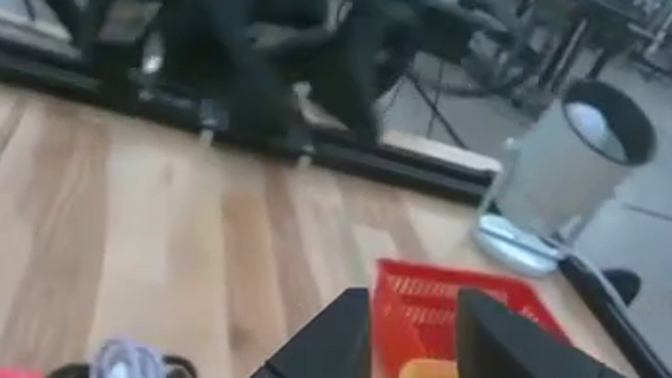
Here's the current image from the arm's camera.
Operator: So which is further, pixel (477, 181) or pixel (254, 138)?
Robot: Pixel (477, 181).
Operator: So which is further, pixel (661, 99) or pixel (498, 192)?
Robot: Pixel (661, 99).
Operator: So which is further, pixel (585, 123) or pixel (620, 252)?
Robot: Pixel (620, 252).
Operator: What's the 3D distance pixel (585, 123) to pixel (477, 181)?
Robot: ~20.2 centimeters.
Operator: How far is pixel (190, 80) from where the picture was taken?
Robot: ~30.8 centimeters.
